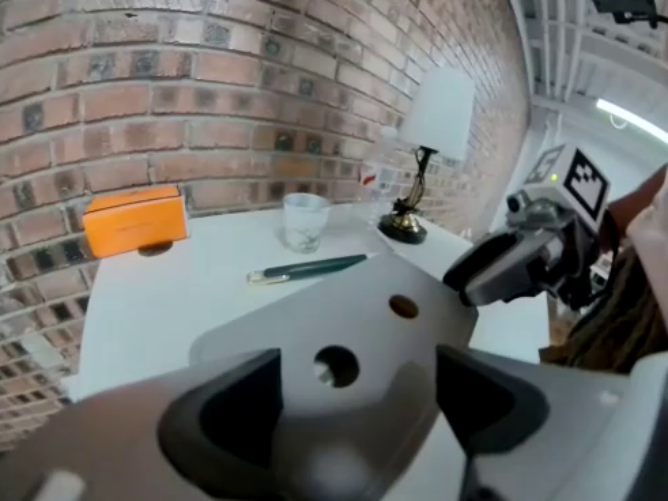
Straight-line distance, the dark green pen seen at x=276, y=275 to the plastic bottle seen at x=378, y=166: 27.1 centimeters.
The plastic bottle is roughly 7.7 centimeters across.
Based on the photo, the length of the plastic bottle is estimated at 20.9 centimeters.
